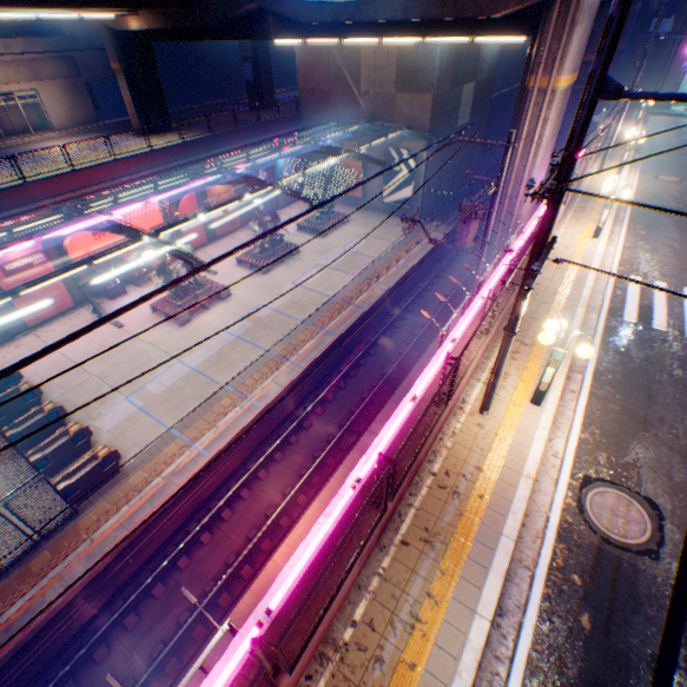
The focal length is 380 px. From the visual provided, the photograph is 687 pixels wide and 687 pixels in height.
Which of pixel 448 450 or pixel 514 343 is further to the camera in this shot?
pixel 514 343

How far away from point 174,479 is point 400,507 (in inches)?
414

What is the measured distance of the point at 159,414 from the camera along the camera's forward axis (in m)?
16.5

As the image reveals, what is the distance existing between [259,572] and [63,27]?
47.2 meters

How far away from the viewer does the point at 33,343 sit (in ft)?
67.1

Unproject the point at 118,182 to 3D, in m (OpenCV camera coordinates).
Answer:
(-13.42, -9.63, 22.29)

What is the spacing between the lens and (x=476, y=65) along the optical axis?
31819mm

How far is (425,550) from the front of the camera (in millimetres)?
6431

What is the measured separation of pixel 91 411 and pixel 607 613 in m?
18.8

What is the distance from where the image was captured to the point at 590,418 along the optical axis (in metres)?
8.80

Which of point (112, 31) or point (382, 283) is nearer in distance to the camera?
point (382, 283)

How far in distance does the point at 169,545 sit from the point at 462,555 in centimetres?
1155

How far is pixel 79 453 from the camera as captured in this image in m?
14.8

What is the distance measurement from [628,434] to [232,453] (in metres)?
13.4

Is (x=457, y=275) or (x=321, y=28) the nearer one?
(x=321, y=28)

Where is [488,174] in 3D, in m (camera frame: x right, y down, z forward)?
(16.09, -18.76, 42.20)

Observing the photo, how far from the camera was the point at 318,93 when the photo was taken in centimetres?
3142

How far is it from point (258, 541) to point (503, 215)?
18549 millimetres

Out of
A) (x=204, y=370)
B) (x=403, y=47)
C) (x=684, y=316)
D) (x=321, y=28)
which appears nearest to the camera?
(x=684, y=316)

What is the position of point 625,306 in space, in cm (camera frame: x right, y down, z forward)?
(902, -118, 1222)

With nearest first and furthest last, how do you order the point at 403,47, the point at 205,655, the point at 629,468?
the point at 205,655 < the point at 629,468 < the point at 403,47

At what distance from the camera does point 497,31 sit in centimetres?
1636

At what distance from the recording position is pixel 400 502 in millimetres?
7044
